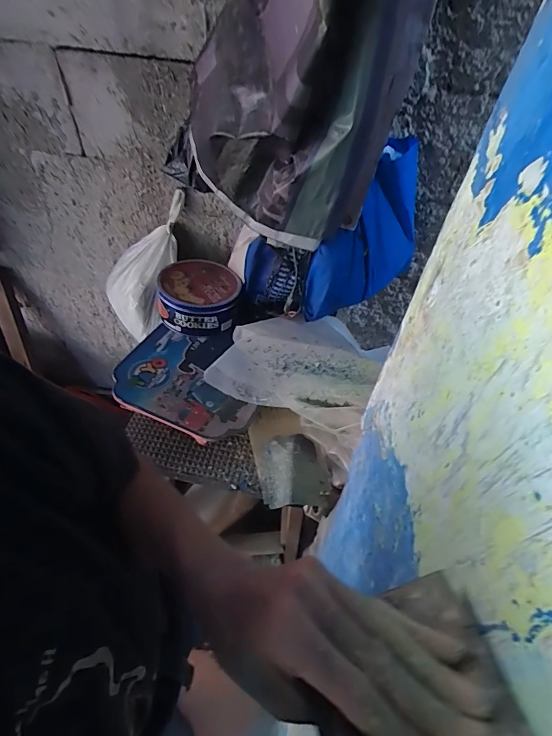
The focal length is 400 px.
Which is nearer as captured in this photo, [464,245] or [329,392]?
[464,245]

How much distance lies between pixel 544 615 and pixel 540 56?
294mm

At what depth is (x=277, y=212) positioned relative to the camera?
2.300 ft

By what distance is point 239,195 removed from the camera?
716 millimetres

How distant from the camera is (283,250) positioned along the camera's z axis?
82.6cm

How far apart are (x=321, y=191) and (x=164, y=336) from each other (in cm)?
47.0

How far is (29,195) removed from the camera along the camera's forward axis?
1.032 metres

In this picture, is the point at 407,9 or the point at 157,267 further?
the point at 157,267

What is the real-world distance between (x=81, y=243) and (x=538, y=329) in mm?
1205

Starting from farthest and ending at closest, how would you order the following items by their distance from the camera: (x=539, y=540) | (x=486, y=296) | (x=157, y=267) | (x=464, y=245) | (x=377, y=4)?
1. (x=157, y=267)
2. (x=377, y=4)
3. (x=464, y=245)
4. (x=486, y=296)
5. (x=539, y=540)

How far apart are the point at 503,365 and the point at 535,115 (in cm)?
14.4

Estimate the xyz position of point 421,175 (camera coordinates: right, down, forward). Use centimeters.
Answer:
(30.5, -40.4, 83.8)

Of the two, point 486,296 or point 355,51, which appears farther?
point 355,51

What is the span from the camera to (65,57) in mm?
794

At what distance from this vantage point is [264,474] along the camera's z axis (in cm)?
81.6

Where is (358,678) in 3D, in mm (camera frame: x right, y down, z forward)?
(37, 138, 177)

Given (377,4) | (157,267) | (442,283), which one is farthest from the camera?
(157,267)

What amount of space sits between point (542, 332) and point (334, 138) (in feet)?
1.650

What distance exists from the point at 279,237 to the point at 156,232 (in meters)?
0.408

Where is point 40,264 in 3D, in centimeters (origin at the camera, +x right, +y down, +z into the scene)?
(-70.8, -31.1, 120.0)

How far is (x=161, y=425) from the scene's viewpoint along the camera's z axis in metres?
0.859

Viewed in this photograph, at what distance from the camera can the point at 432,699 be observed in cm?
17.3

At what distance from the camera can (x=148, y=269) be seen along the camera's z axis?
1010mm
